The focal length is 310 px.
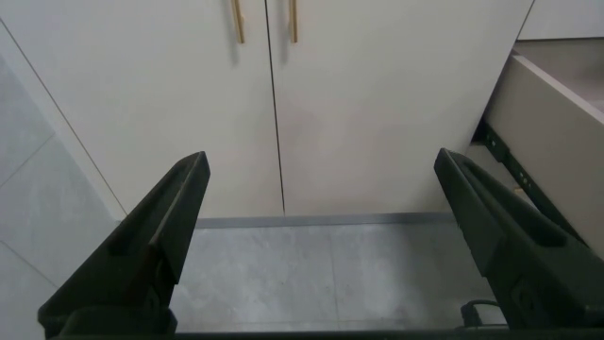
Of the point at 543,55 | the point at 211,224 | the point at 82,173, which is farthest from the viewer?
the point at 211,224

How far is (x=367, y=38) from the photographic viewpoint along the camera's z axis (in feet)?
1.62

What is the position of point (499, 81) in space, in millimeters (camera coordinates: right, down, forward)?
(380, -178, 577)

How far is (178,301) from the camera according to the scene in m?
0.75

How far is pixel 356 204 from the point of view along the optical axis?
2.575ft

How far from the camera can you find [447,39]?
1.644 ft

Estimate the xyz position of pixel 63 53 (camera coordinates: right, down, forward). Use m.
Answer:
(-0.386, -0.197, 0.488)

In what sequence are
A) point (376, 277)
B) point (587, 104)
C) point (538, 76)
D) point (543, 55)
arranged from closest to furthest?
1. point (587, 104)
2. point (538, 76)
3. point (543, 55)
4. point (376, 277)

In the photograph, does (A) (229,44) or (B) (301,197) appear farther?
(B) (301,197)

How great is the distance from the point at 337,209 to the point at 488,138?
0.38 m

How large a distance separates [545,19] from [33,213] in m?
0.94

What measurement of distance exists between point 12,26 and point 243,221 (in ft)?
2.06

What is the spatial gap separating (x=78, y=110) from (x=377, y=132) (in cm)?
57.6

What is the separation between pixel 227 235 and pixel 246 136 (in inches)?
15.14

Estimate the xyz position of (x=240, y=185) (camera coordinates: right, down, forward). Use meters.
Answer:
(-0.144, 0.026, 0.721)

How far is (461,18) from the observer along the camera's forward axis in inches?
18.84

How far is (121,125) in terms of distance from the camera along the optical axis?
0.59 metres

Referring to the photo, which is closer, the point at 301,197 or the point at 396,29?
the point at 396,29

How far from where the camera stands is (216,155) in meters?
0.65

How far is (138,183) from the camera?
0.69 metres

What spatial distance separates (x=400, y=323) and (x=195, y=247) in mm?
569

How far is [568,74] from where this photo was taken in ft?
2.13

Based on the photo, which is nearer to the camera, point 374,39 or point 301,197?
point 374,39
